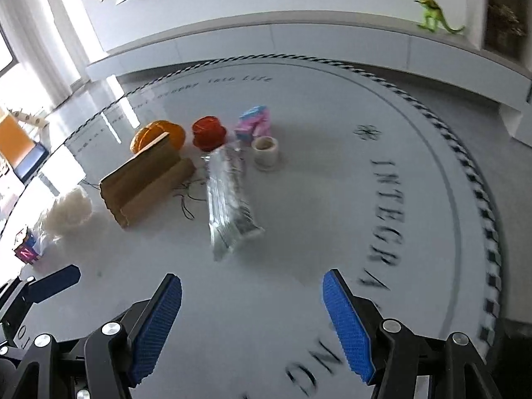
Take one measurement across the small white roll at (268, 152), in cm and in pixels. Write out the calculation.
True span: about 2.5 cm
Edges: (253, 152), (278, 152)
Span in the image = 278 - 253 = 25 px
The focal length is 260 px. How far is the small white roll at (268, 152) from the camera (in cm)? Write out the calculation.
Distance from the camera = focal length * true span / span in the image = 260 * 2.5 / 25 = 26.0 cm
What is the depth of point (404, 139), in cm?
25.0
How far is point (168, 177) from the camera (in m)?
0.253
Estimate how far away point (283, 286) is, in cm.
18.3
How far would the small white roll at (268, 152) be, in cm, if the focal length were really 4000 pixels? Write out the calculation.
Distance from the camera = focal length * true span / span in the image = 4000 * 2.5 / 25 = 400.0 cm
